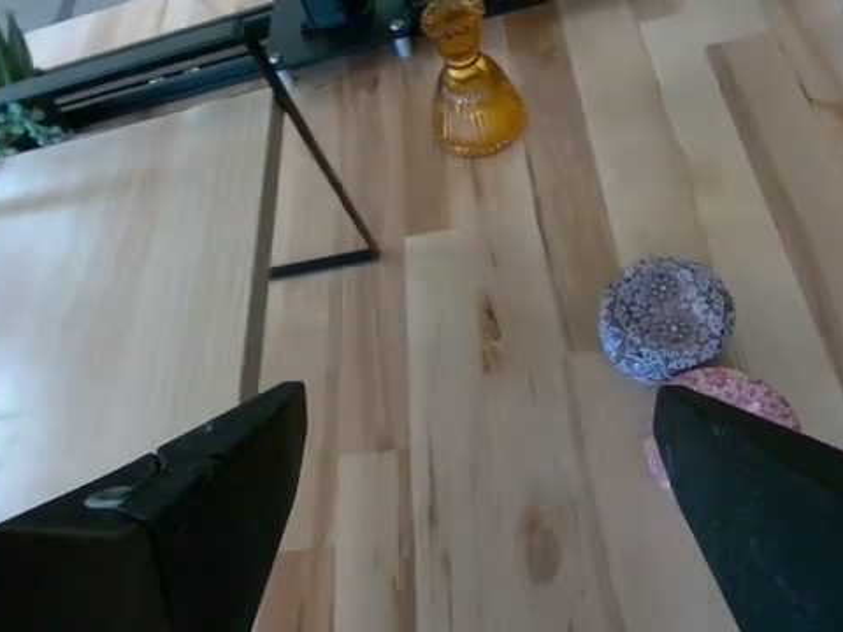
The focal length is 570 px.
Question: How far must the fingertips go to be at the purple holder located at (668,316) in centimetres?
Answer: 19.6 centimetres.

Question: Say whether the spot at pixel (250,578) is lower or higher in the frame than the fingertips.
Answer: Lower.

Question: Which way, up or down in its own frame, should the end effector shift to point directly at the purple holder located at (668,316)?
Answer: Down.

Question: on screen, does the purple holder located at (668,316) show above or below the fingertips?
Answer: Above.

